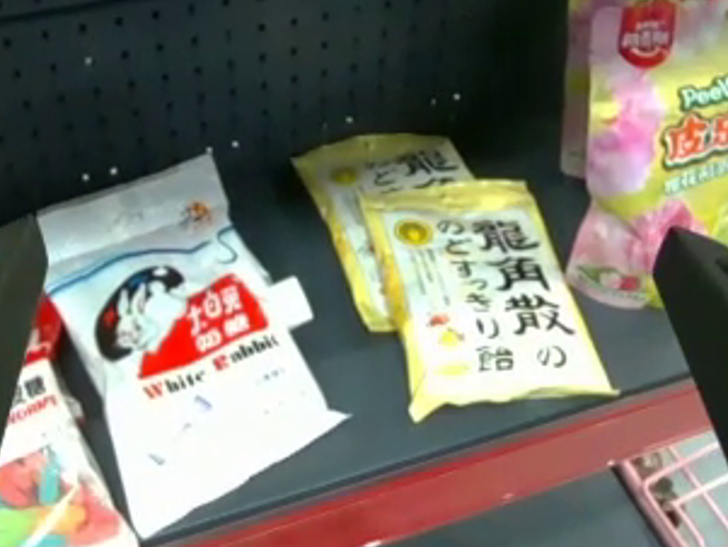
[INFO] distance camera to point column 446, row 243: 56.0 centimeters
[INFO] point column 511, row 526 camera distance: 86.9 centimeters
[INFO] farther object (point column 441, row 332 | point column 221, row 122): Point column 221, row 122
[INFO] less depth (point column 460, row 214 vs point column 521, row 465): Point column 521, row 465
